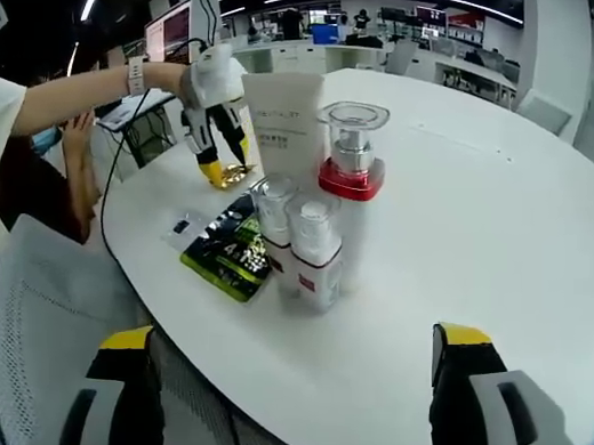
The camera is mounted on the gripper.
Prompt: Which has the lower depth value, the point at <166, 299> or the red-based jar @ <352, 154>?
Response: the red-based jar @ <352, 154>

Prompt: does the point at <218, 188> sit further than 30 cm away from the lens
Response: yes

Prompt: Less than 29 cm from the camera: is that where the point at <456, 106> is?
Response: no

